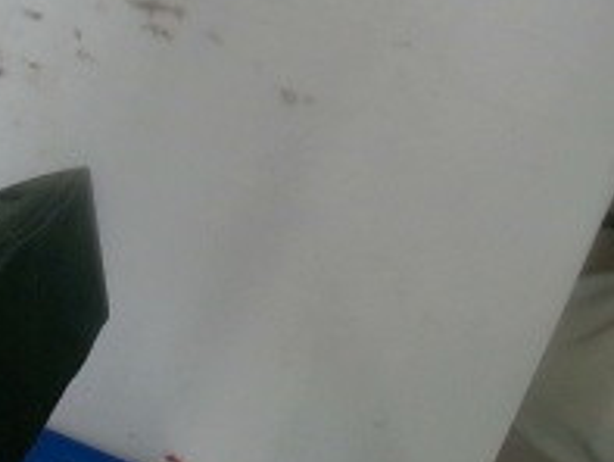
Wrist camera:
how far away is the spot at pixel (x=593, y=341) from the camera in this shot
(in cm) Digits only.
46.6

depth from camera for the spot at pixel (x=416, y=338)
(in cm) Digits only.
32.9

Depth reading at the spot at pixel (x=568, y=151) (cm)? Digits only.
31.4

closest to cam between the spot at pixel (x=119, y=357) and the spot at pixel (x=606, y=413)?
spot at pixel (x=119, y=357)

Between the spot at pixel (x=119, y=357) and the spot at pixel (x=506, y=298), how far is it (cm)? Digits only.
18.8

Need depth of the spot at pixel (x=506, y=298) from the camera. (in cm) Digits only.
32.5

